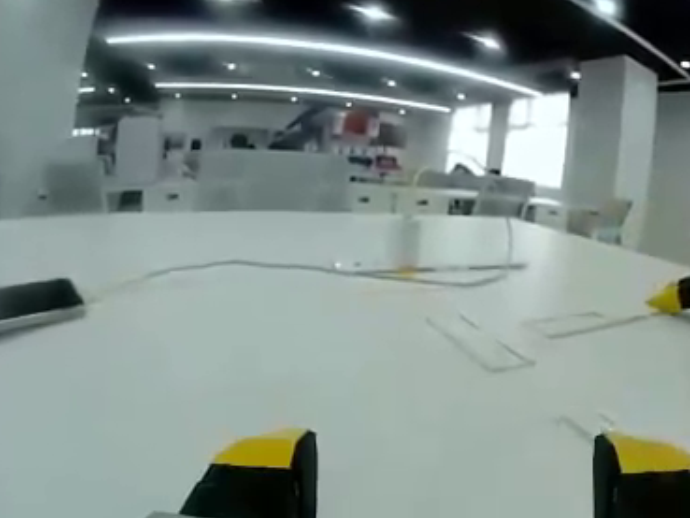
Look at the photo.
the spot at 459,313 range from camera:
0.366 m
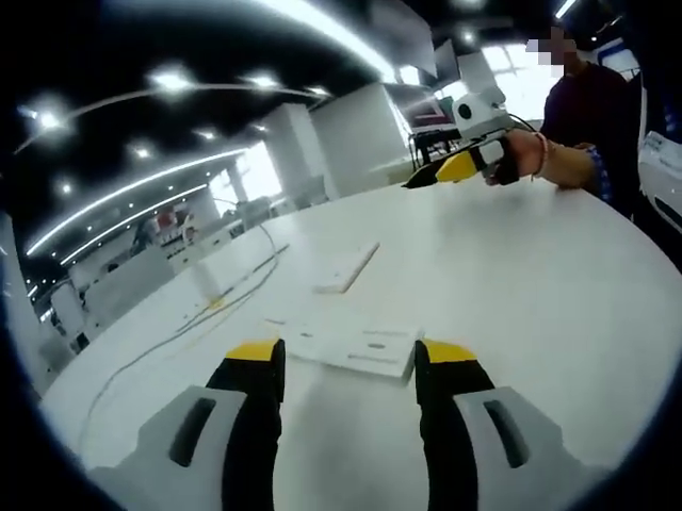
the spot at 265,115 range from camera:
3.978 m
